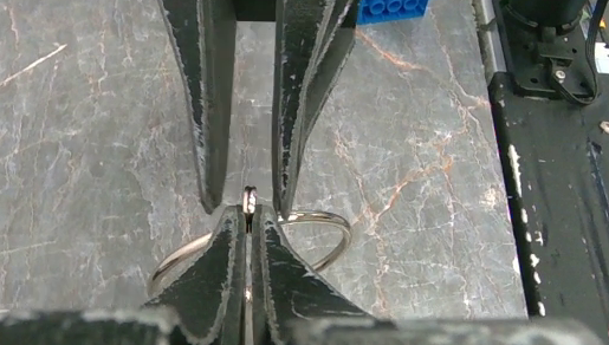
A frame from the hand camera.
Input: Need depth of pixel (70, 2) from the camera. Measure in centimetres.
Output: I'd estimate 46.4 centimetres.
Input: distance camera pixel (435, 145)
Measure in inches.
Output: The depth is 15.9 inches.
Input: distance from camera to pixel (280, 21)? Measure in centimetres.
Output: I'd say 13.4 centimetres.
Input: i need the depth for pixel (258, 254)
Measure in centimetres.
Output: 10.8 centimetres.
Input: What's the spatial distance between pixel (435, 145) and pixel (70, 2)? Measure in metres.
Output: ~0.358 metres
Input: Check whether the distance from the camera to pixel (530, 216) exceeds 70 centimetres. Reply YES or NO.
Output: NO
